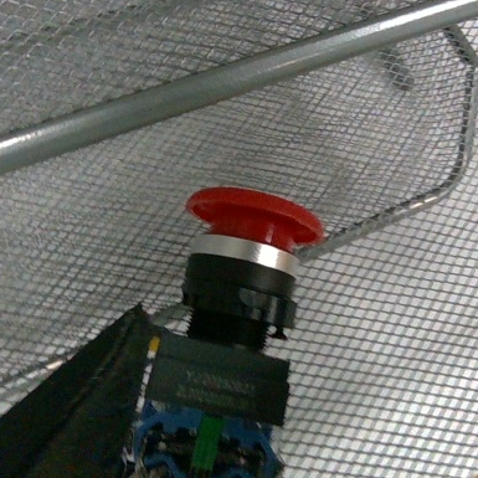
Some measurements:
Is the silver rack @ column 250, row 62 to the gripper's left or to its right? Left
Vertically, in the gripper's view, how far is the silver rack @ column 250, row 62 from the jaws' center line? Up: 3.8 cm
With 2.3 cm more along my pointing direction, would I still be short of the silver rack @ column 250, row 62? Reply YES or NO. YES
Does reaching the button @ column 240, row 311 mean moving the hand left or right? Left
